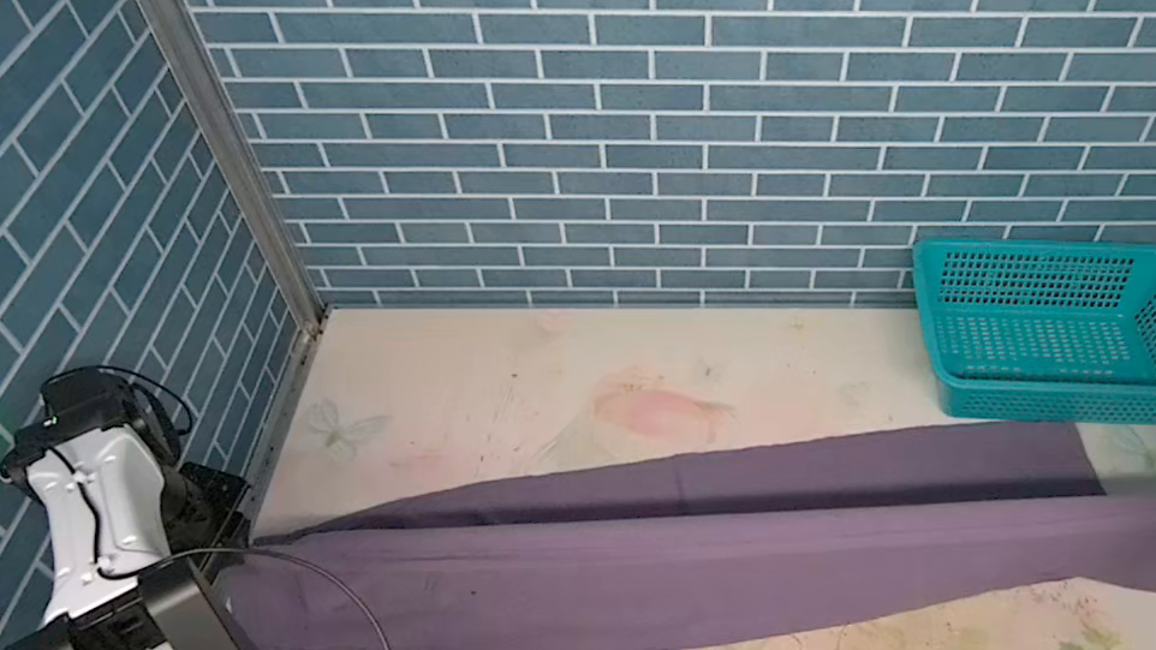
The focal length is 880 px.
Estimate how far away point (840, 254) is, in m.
1.204
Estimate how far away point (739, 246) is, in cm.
118.4
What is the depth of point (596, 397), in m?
1.131
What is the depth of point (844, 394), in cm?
115.7
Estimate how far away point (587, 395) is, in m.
1.137
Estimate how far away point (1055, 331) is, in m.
1.223
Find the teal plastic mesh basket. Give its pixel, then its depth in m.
(1008, 331), 1.225 m
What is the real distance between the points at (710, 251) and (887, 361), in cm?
28.2
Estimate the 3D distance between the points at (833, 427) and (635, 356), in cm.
28.2
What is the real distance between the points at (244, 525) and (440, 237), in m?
0.514
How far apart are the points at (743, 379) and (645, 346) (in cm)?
14.9
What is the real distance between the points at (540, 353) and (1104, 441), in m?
0.736
